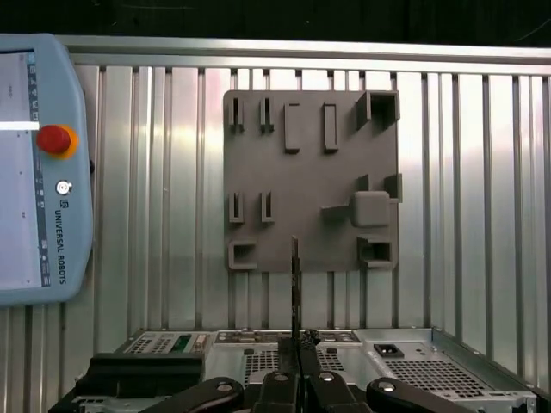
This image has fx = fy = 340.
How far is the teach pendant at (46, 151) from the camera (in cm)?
36.8
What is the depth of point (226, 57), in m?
0.414
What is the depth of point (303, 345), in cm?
14.9
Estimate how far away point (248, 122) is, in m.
0.407
